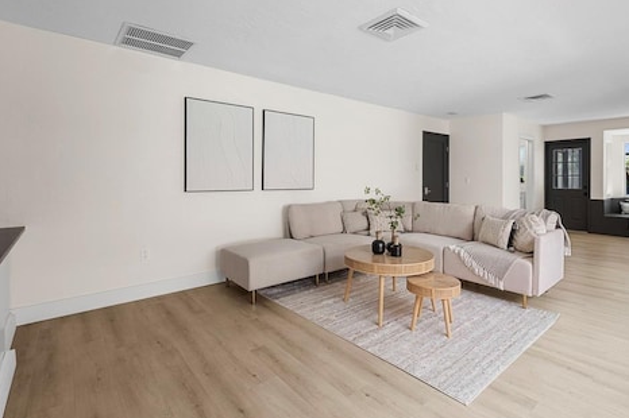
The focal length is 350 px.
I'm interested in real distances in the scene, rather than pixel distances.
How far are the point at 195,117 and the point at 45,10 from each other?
1.45 metres

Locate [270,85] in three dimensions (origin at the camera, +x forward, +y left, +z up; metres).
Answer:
(4.45, 0.53, 1.58)

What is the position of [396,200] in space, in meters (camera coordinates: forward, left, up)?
(6.12, -1.47, 0.17)

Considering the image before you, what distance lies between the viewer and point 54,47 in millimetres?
3116

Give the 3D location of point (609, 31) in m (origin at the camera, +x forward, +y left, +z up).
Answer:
(2.68, -2.49, 1.50)

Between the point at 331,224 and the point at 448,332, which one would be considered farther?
the point at 331,224

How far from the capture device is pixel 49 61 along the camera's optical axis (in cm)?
310

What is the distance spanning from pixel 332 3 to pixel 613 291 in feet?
13.3

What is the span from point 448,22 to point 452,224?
255 centimetres

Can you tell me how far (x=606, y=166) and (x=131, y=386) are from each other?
29.8ft

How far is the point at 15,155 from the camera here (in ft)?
9.98

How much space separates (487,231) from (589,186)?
5560mm

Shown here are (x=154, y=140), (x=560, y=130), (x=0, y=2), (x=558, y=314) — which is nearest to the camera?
(x=0, y=2)

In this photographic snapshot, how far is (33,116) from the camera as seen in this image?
309 centimetres

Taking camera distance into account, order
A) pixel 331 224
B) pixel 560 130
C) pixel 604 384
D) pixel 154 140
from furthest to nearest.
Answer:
pixel 560 130
pixel 331 224
pixel 154 140
pixel 604 384

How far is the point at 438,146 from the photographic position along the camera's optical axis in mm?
6909

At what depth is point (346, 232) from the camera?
4.88 meters

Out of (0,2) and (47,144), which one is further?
(47,144)

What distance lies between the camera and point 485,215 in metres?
4.11

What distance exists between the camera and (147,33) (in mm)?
3008

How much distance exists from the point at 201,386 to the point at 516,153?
6.74 metres

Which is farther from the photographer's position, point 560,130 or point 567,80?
point 560,130

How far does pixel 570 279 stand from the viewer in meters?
4.05
